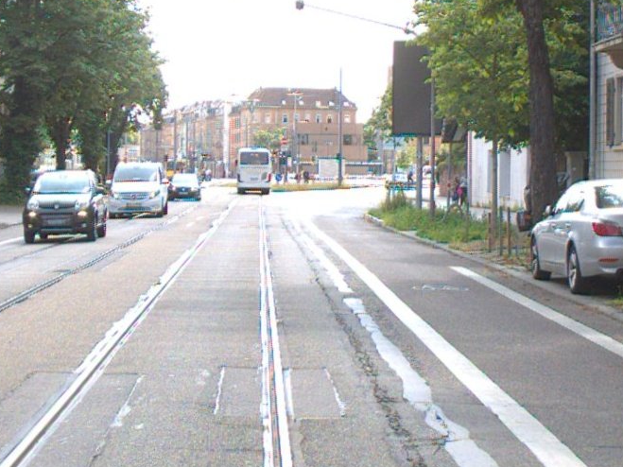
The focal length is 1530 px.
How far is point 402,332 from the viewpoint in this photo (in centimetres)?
1516

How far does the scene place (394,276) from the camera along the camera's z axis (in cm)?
2343

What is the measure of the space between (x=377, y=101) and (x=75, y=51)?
17.0 metres

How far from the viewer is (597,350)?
14.0 meters

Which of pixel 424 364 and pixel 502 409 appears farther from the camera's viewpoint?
pixel 424 364

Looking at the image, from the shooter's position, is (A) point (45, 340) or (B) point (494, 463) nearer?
(B) point (494, 463)

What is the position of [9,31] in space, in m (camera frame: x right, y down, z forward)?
(-13.41, -8.55, 67.39)

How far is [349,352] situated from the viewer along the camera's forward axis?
520 inches

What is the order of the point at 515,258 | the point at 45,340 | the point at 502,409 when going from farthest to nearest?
the point at 515,258
the point at 45,340
the point at 502,409

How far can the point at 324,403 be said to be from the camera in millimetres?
10258

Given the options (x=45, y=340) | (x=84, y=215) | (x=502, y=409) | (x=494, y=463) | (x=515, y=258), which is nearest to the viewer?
(x=494, y=463)

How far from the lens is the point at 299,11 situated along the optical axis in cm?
4491

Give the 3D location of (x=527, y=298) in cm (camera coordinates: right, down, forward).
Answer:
(277, 79, 1964)

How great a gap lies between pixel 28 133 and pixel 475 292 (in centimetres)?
5248

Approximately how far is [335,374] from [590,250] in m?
8.69

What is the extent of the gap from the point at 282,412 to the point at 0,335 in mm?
5036

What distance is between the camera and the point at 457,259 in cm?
2898

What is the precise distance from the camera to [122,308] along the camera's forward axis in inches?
683

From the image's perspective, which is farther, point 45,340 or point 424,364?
point 45,340

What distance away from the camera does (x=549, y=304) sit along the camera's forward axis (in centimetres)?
1890

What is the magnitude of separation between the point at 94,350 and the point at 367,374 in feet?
8.88

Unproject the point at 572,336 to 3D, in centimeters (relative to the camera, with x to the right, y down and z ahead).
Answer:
(259, 97, 1529)

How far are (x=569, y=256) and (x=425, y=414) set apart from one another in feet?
35.7
